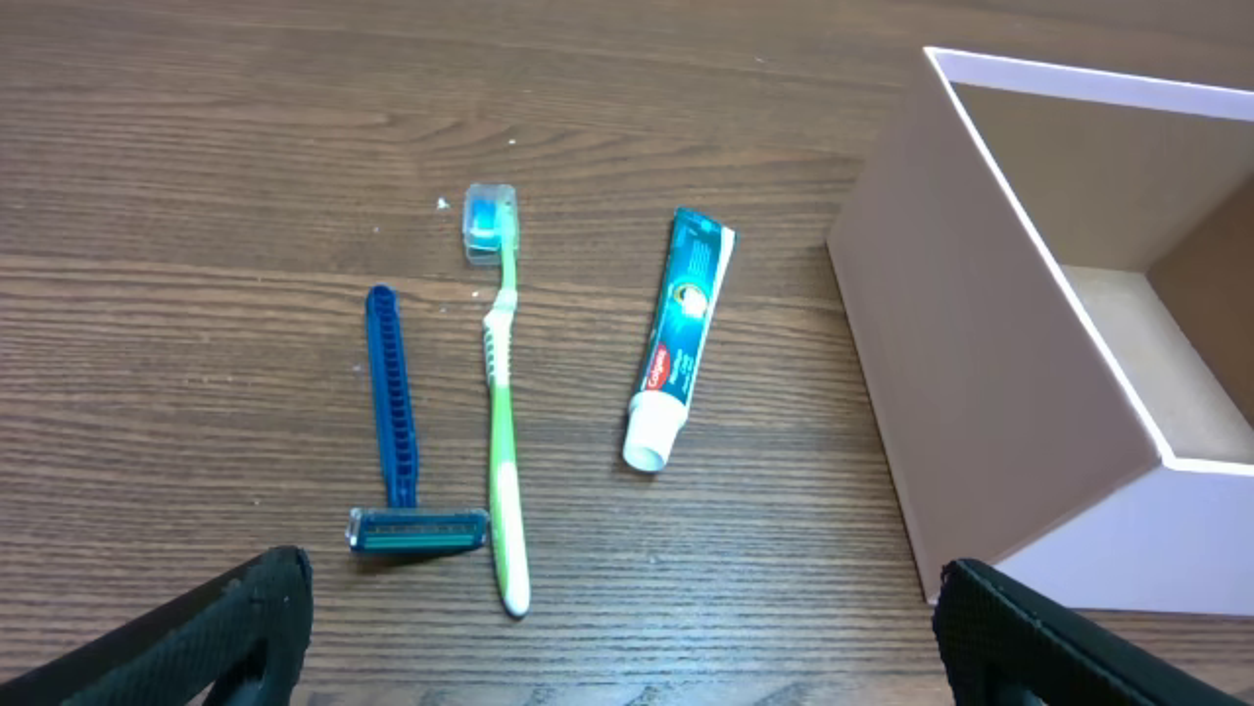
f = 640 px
Which appears later when sweeping across the photo from left to right, the blue razor at (396, 432) or the teal toothpaste tube at (680, 334)?
The teal toothpaste tube.

If air were blown at the blue razor at (396, 432) from the outside inward toward the photo's middle, which way would the blue razor at (396, 432) be pushed, right or left?
Right.

